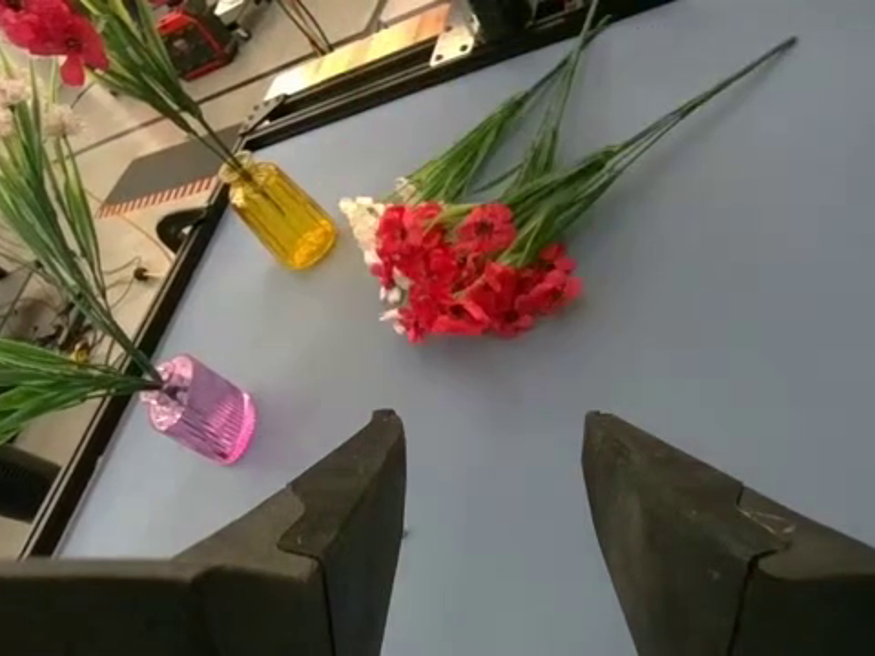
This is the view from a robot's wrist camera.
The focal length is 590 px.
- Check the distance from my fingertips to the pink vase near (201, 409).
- 382mm
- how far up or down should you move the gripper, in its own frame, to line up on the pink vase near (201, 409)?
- down 147mm
